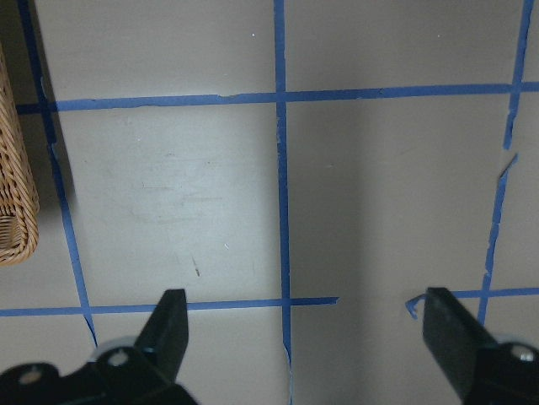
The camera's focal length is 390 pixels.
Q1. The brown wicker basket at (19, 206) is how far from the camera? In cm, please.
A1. I'd say 36.4 cm.

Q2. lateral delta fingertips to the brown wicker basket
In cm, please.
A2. From here, 25.4 cm left.

